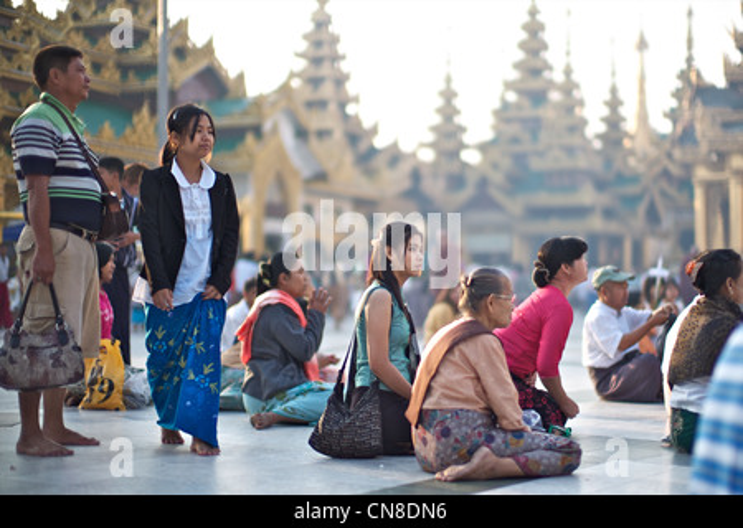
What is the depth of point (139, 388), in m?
6.805
